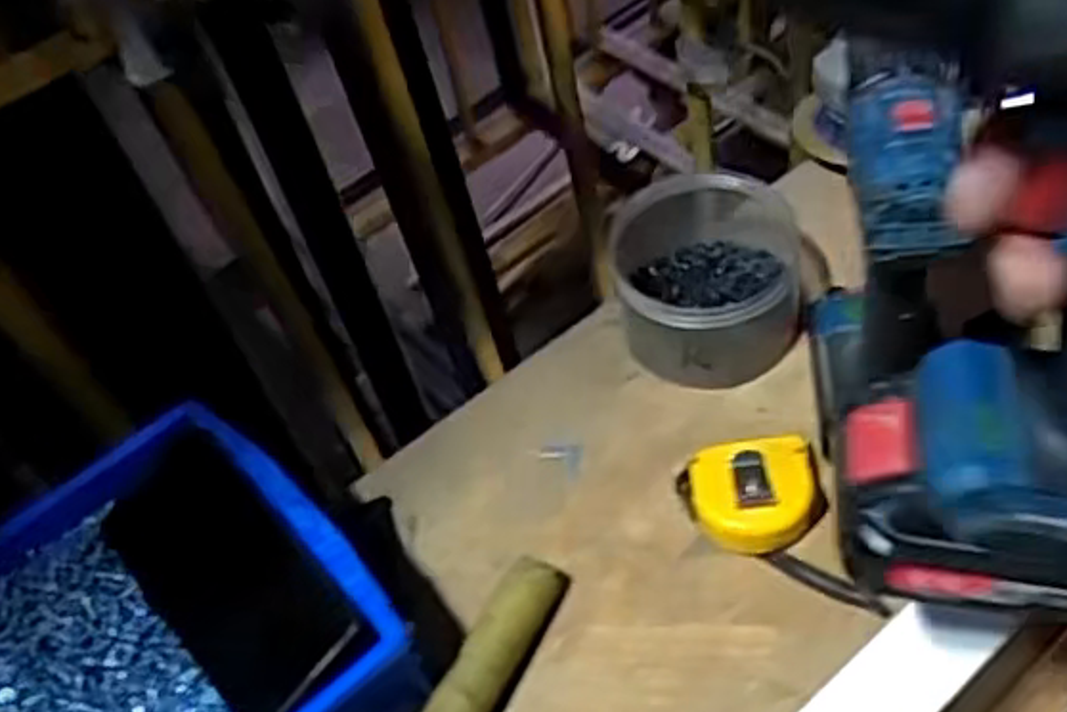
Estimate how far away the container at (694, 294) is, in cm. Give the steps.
Edges: (704, 173), (704, 390)
Real span ≈ 13.3 cm
Span in pixels = 390 - 173 = 217 px
Focal length ≈ 1140 px
Distance from the camera = focal length * real span / span in pixels = 1140 * 13.3 / 217 = 69.9 cm
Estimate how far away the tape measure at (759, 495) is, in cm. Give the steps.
Edges: (678, 493), (823, 494)
Real span ≈ 8.0 cm
Span in pixels = sqrt((823 - 678)^2 + (494 - 493)^2) = 145 px
Distance from the camera = focal length * real span / span in pixels = 1140 * 8.0 / 145 = 62.9 cm
